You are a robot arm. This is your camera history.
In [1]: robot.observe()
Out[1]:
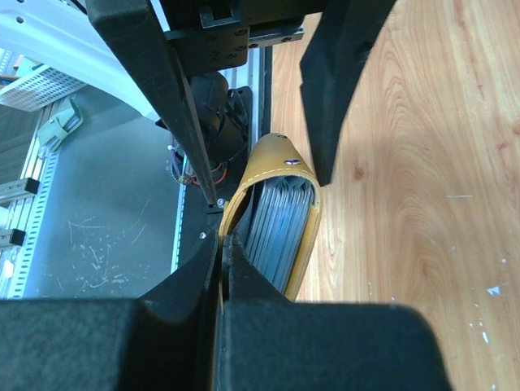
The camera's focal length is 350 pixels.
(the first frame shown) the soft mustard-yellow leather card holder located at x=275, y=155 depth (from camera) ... 150 millimeters
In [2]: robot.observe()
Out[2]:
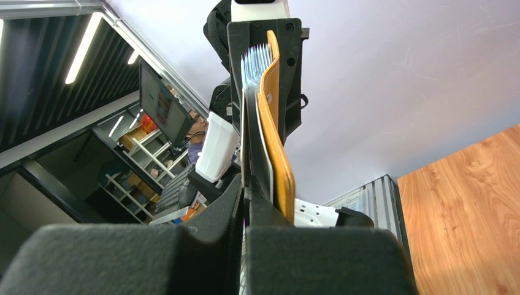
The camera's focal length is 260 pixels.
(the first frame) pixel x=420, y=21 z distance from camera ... 456 millimeters
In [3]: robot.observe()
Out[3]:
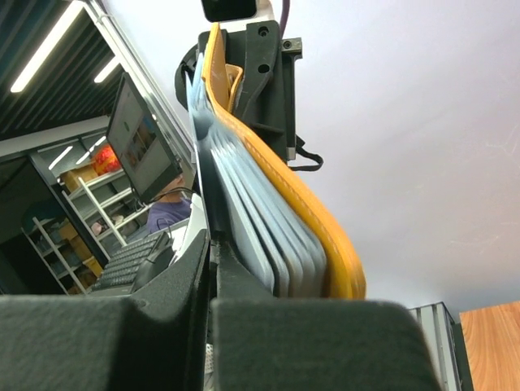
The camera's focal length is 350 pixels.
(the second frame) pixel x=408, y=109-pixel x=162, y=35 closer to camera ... pixel x=408, y=109
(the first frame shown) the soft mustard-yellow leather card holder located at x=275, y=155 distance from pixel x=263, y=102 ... 391 millimeters
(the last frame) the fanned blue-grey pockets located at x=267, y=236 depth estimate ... 118 millimeters
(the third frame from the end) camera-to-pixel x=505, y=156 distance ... 359 millimeters
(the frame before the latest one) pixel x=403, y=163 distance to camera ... 716 millimeters
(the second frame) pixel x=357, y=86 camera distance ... 657 millimeters
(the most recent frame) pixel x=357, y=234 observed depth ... 715 millimeters
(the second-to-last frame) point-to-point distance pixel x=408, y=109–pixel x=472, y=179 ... 204 millimeters
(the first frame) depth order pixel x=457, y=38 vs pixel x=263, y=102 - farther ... pixel x=263, y=102
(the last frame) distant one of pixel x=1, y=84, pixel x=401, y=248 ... pixel x=1, y=84
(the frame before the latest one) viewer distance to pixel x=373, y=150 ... 725 millimeters
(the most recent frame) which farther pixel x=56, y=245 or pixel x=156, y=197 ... pixel x=56, y=245
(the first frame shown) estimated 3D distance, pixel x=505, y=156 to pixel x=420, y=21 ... 211 millimeters
